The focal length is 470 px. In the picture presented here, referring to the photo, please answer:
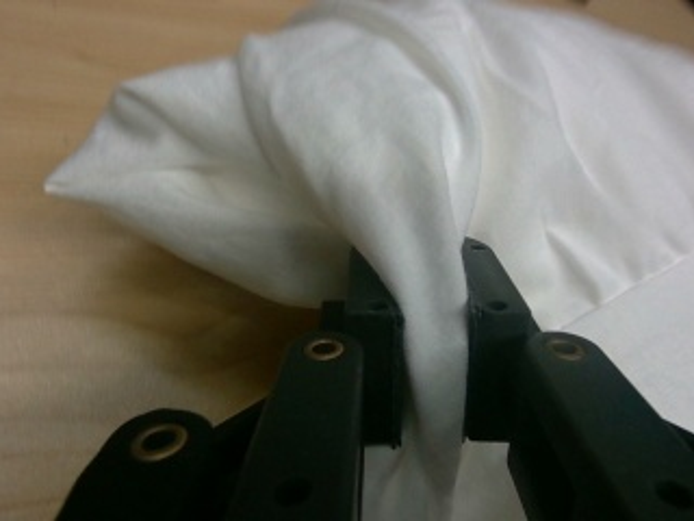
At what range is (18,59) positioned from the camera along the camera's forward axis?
16.2 centimetres

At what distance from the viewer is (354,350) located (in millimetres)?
71

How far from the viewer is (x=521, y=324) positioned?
0.245 ft

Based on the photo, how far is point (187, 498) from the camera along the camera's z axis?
5.1 centimetres

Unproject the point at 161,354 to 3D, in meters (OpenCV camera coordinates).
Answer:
(-0.048, 0.024, 0.124)

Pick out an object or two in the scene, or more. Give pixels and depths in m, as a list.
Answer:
- pillow (194, 181): 0.103 m
- case (423, 183): 0.090 m

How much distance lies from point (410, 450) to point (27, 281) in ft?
0.346

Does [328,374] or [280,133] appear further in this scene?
[280,133]

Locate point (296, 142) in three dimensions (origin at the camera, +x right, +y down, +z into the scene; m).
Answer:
(-0.010, -0.024, 0.096)

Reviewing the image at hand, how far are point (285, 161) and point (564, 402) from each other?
68mm

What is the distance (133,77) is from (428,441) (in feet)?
0.535

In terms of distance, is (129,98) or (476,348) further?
(129,98)

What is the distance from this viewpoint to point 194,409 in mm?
119

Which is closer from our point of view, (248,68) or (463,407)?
(463,407)

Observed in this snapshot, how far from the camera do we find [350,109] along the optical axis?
99mm

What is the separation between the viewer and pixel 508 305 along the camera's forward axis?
0.077 metres

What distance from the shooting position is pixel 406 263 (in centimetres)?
8.5

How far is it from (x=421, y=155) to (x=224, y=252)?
4.6 cm
